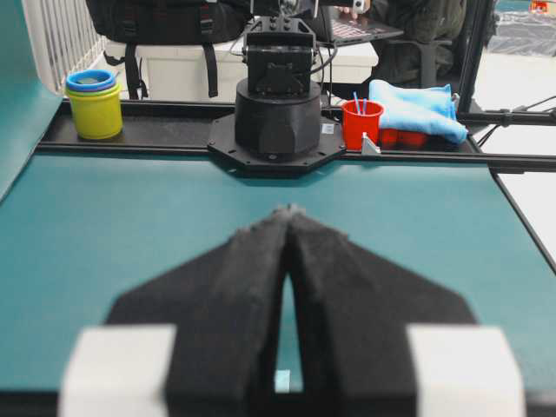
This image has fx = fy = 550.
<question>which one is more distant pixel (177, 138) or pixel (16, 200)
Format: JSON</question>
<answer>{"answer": "pixel (177, 138)"}</answer>
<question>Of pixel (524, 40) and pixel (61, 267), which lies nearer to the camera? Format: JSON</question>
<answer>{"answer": "pixel (61, 267)"}</answer>
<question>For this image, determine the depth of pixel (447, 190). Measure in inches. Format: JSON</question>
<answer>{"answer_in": 29.8}</answer>
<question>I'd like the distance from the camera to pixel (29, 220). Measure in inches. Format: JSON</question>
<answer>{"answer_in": 26.6}</answer>
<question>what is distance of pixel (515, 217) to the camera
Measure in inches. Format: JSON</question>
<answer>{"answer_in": 27.6}</answer>
